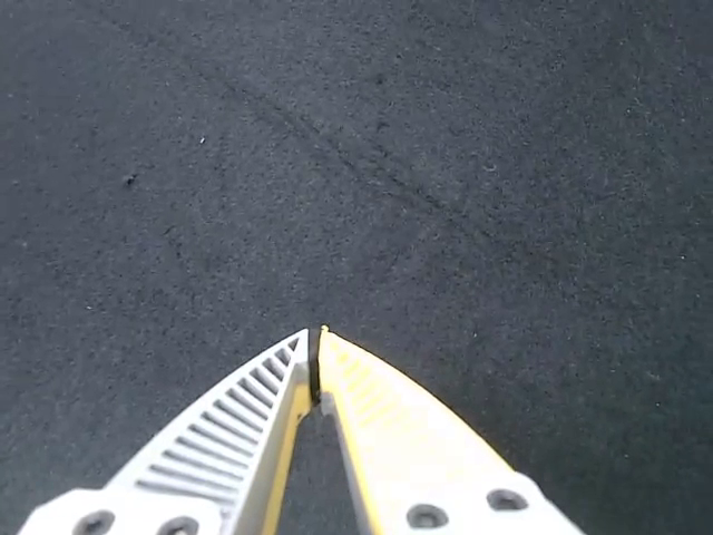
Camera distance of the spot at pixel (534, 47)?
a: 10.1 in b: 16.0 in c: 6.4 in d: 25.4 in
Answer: a
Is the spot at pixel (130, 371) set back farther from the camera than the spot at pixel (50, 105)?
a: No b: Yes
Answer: a
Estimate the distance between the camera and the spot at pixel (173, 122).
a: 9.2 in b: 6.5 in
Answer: a
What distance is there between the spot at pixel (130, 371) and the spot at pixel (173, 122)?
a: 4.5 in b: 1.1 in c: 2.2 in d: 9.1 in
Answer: a
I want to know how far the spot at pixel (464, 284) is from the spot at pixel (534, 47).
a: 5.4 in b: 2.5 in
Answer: a
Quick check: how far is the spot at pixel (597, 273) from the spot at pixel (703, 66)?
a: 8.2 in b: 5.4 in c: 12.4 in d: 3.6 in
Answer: b
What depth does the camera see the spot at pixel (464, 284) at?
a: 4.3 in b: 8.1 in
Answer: b
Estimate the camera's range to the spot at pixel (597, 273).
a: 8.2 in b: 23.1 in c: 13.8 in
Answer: a
